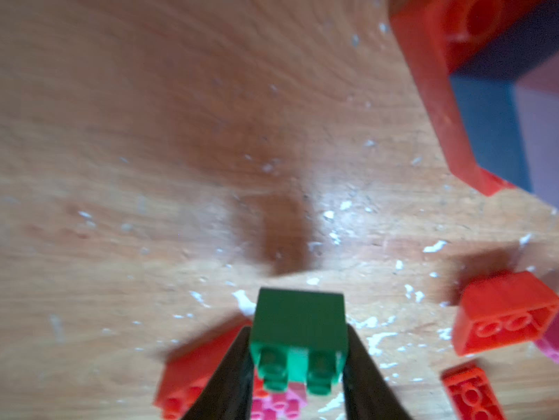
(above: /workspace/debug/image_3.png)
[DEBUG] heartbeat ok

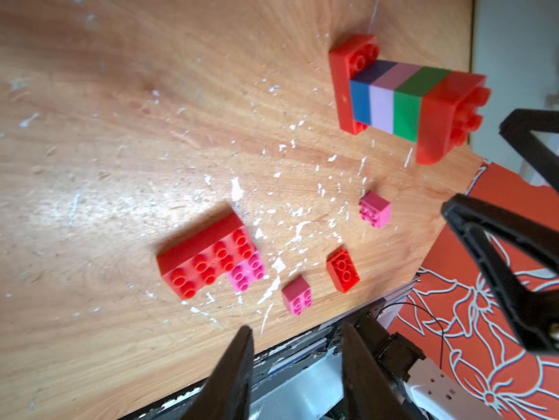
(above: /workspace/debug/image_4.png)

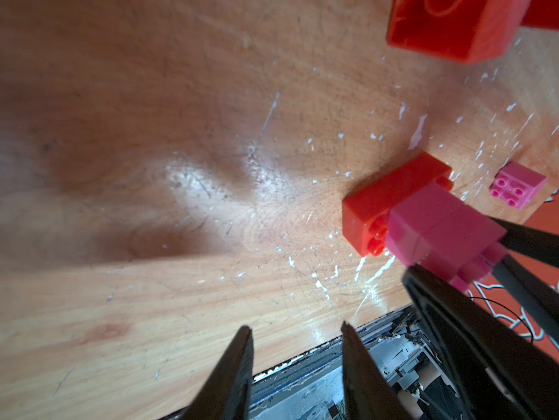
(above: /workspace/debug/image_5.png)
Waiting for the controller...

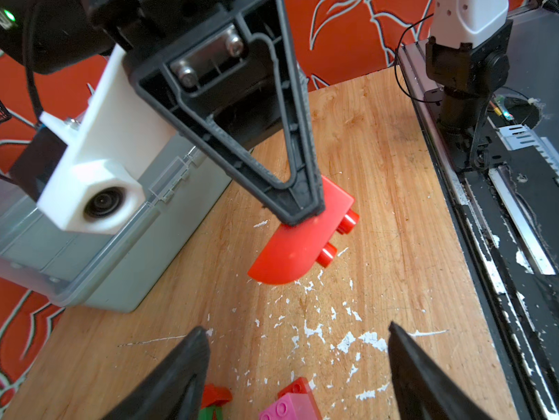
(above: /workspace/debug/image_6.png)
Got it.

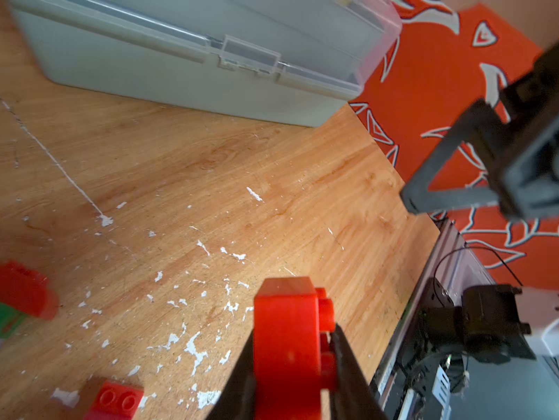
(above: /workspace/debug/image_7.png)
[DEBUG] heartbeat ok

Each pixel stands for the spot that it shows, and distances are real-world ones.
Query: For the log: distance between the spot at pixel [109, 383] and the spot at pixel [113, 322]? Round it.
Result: 0.05 m
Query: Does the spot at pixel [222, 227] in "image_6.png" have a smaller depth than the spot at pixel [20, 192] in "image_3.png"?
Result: nope
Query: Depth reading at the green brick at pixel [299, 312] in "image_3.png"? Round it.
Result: 0.09 m
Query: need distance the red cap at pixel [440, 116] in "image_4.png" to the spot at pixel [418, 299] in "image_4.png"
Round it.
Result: 0.74 m
